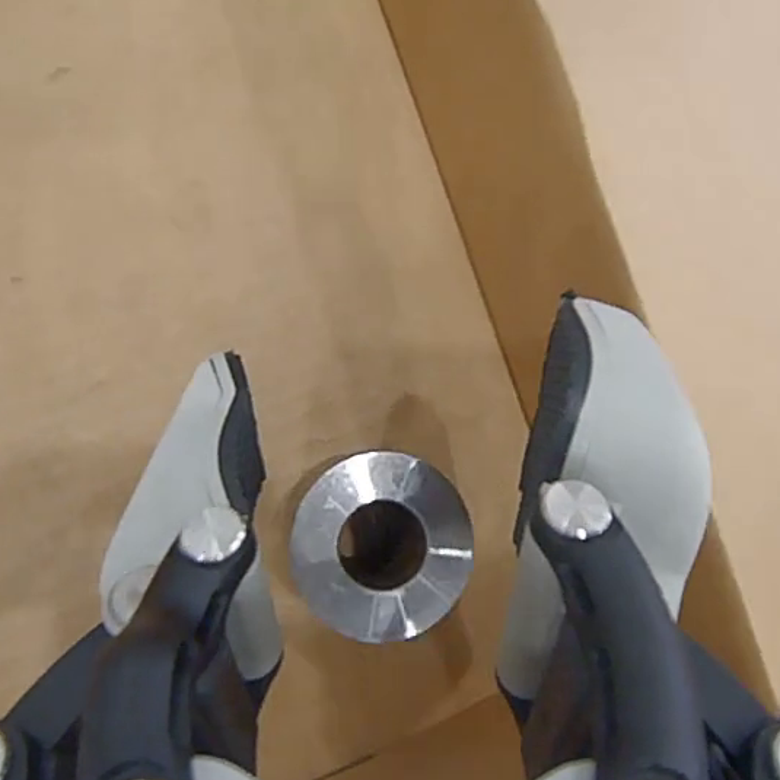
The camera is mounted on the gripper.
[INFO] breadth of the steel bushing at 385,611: 3.7 centimetres.
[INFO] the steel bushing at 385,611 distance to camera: 13.9 centimetres.
